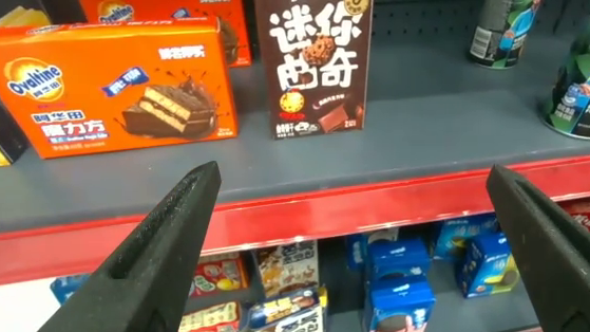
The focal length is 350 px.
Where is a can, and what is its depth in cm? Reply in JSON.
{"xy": [500, 45], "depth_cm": 44.0}
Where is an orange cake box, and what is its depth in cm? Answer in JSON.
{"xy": [116, 86], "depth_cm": 28.2}
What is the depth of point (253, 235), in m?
0.287
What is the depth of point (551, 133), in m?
0.352
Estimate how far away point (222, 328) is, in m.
0.558
